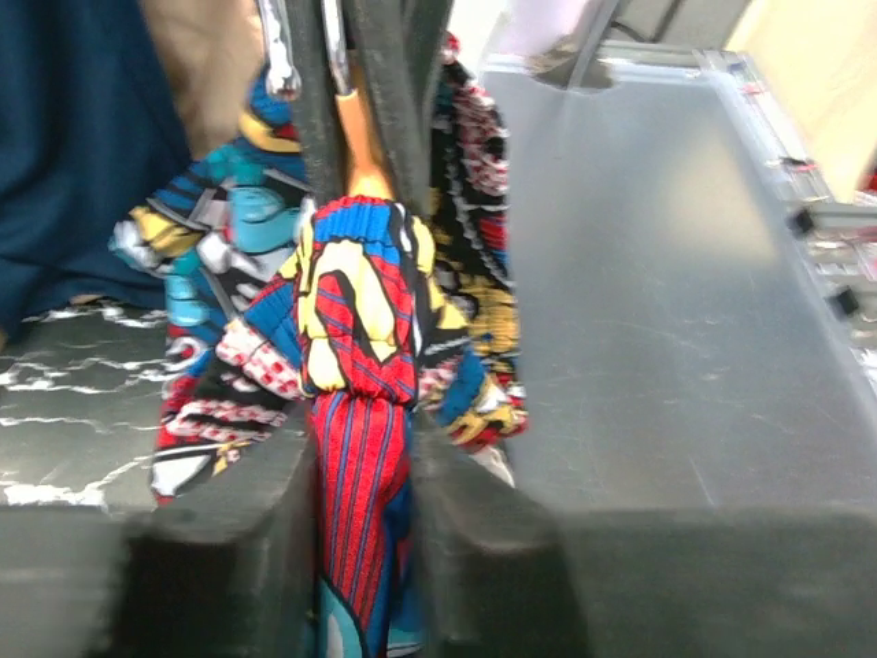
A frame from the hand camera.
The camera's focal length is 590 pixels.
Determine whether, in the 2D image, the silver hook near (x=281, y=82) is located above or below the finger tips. above
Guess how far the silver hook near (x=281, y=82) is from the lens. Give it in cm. 12.0 cm
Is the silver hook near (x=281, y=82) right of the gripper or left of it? left
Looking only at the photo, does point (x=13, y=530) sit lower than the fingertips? yes
